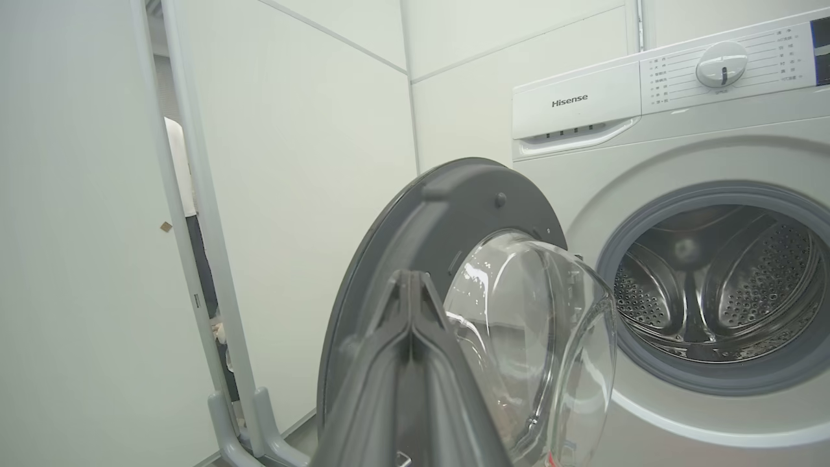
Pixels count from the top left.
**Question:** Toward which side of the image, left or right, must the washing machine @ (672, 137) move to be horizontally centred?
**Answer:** left

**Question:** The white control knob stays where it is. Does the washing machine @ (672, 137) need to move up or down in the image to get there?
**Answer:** up

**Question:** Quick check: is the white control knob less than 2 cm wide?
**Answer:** nope

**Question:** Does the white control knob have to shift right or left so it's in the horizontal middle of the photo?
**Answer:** left

